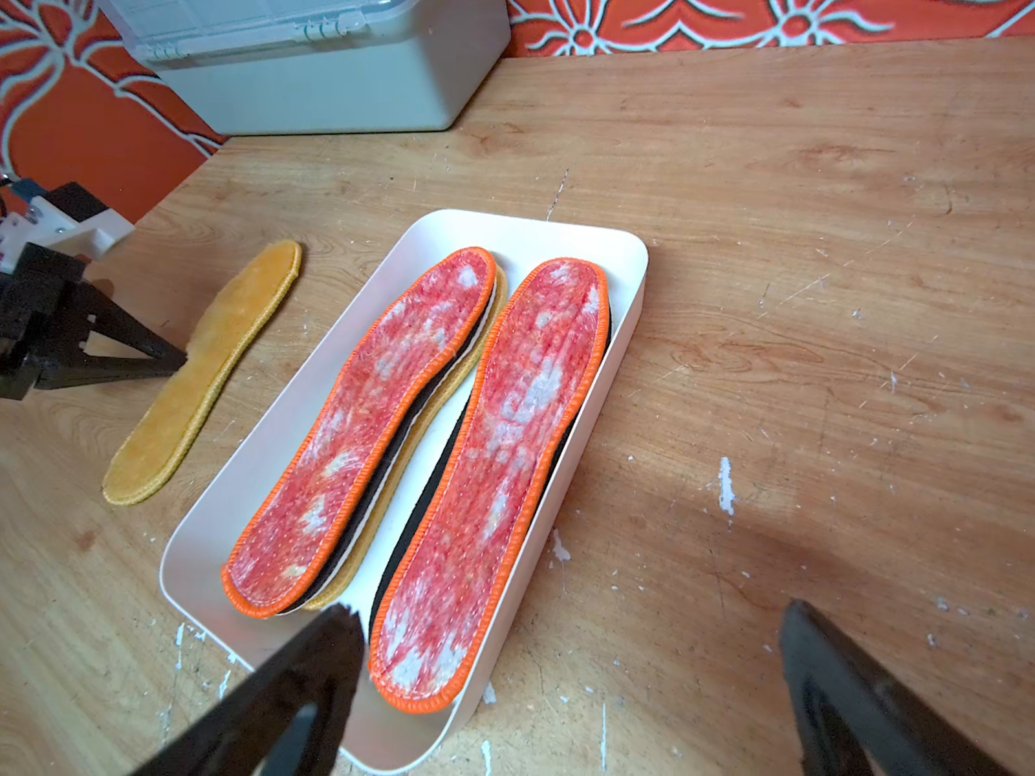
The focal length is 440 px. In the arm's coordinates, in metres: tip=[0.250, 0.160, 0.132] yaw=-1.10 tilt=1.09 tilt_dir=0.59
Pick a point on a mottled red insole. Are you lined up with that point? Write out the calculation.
Mottled red insole: pixel (548, 337)
Spot straight below the gripper: (628, 666)
Gap right in the image ~ -0.033 m
Gap up in the image ~ 0.155 m
Image right, in the arm's axes = (cos(yaw), sin(yaw)) = (cos(-1.10), sin(-1.10)) = (0.454, -0.891)
Image up, in the arm's axes = (-sin(yaw), cos(yaw)) = (0.891, 0.454)
Move = gap right * image right + gap up * image up = -0.033 * (0.454, -0.891) + 0.155 * (0.891, 0.454) = (0.123, 0.100) m
Goal = tip + move = (0.250, 0.160) + (0.123, 0.100) = (0.373, 0.260) m
Distance to move = sqrt(0.123**2 + 0.100**2) = 0.159 m
Lined up (within 0.02 m)? 0.159 >= 0.02, so no
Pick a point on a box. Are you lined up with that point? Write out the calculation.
Box: pixel (392, 739)
Spot straight below the gripper: (628, 666)
Gap right in the image ~ -0.108 m
Gap up in the image ~ -0.025 m
Image right, in the arm's axes = (cos(yaw), sin(yaw)) = (cos(-1.10), sin(-1.10)) = (0.454, -0.891)
Image up, in the arm's axes = (-sin(yaw), cos(yaw)) = (0.891, 0.454)
Move = gap right * image right + gap up * image up = -0.108 * (0.454, -0.891) + (-0.025) * (0.891, 0.454) = (-0.071, 0.085) m
Goal = tip + move = (0.250, 0.160) + (-0.071, 0.085) = (0.179, 0.245) m
Distance to move = sqrt((-0.071)**2 + 0.085**2) = 0.111 m
Lined up (within 0.02 m)? 0.111 >= 0.02, so no
